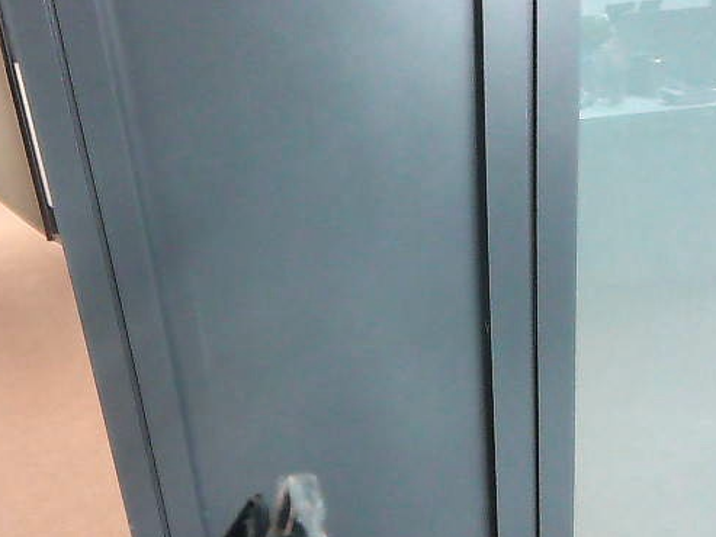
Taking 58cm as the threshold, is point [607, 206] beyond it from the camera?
no

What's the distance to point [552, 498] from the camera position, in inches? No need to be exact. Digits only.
18

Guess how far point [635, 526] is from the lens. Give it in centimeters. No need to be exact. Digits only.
51

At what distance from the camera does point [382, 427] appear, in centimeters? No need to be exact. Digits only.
44

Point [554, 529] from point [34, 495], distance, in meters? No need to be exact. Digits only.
1.87

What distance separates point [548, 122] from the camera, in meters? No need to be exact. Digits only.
0.38

